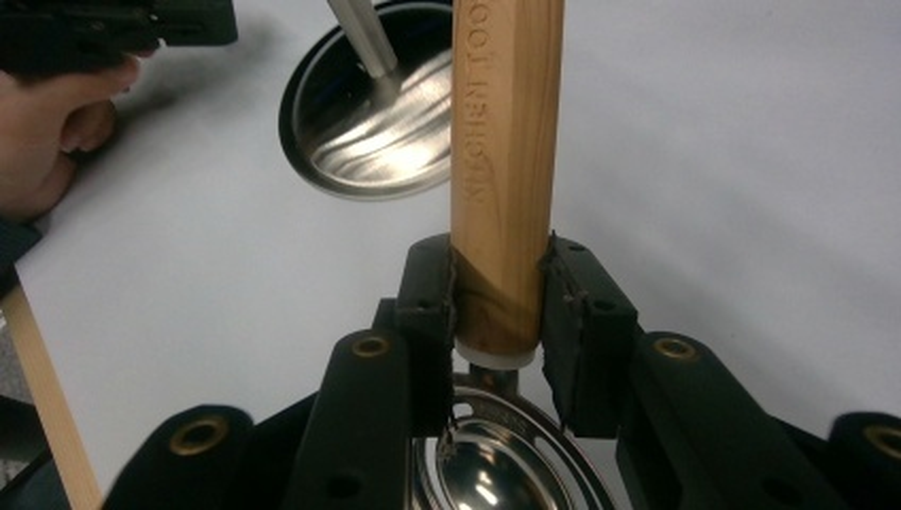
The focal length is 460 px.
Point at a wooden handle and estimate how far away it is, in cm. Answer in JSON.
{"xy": [508, 30], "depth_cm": 8.5}
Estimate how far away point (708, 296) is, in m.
0.19
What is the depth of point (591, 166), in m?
0.22
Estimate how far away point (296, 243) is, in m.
0.25
